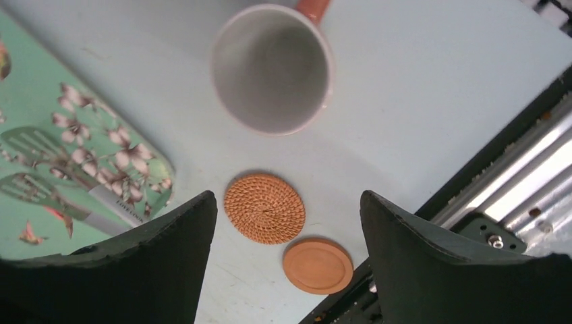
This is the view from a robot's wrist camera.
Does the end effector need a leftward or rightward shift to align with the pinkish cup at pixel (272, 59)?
left

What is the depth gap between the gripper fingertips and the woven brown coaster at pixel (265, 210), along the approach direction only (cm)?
9.5 centimetres

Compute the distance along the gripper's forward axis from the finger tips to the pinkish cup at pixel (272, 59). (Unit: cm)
17.0 centimetres

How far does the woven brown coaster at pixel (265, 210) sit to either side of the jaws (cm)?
2.7 centimetres to the left

